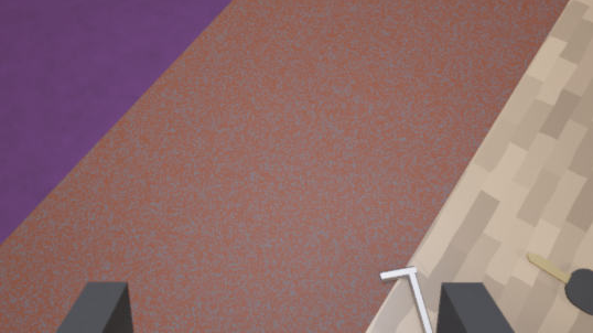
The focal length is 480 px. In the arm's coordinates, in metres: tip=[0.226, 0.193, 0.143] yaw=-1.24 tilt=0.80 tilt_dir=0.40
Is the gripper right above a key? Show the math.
Key: pixel (581, 287)
Going straight down, the gripper lands: below the image
Offset right in the image ≈ 0.155 m
Offset up in the image ≈ 0.032 m
Image right, in the arm's axes = (cos(yaw), sin(yaw)) = (cos(-1.24), sin(-1.24)) = (0.325, -0.946)
Image up, in the arm's axes = (-sin(yaw), cos(yaw)) = (0.946, 0.325)
Move = offset right × image right + offset up × image up = 0.155 × (0.325, -0.946) + 0.032 × (0.946, 0.325) = (0.081, -0.136) m
New position = tip + move = (0.226, 0.193) + (0.081, -0.136) = (0.307, 0.057) m
Length of the move = √(0.081² + (-0.136)²) = 0.158 m
Lined up (within 0.02 m)? 0.158 ≥ 0.02, so no
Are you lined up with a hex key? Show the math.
Hex key: pixel (414, 292)
Going straight down, the gripper lands: below the image
Offset right in the image ≈ 0.062 m
Offset up in the image ≈ 0.030 m
Image right, in the arm's axes = (cos(yaw), sin(yaw)) = (cos(-1.24), sin(-1.24)) = (0.325, -0.946)
Image up, in the arm's axes = (-sin(yaw), cos(yaw)) = (0.946, 0.325)
Move = offset right × image right + offset up × image up = 0.062 × (0.325, -0.946) + 0.030 × (0.946, 0.325) = (0.049, -0.049) m
New position = tip + move = (0.226, 0.193) + (0.049, -0.049) = (0.275, 0.144) m
Length of the move = √(0.049² + (-0.049)²) = 0.069 m
Lined up (within 0.02 m)? 0.069 ≥ 0.02, so no
